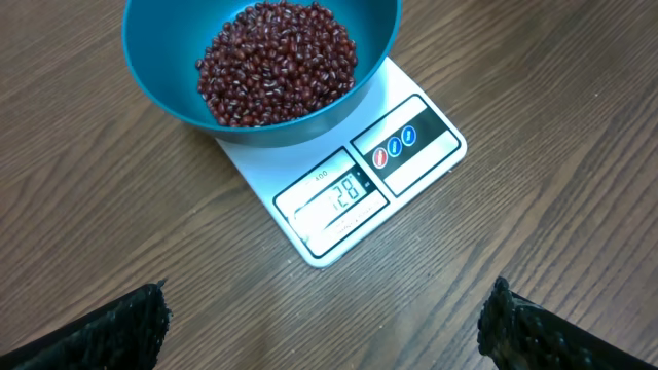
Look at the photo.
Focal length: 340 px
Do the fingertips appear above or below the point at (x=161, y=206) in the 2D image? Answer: below
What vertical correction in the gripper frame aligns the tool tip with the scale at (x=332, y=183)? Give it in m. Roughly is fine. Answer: down: 0.04m
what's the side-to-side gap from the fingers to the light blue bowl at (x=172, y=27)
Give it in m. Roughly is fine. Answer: left: 0.11m
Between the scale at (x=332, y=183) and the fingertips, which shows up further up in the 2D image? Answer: the scale at (x=332, y=183)
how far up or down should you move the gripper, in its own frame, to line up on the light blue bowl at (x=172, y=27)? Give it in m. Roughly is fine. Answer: up: 0.07m
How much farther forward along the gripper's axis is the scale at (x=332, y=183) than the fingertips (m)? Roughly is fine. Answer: 0.15m
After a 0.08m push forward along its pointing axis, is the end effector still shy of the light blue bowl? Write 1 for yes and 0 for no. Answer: 1
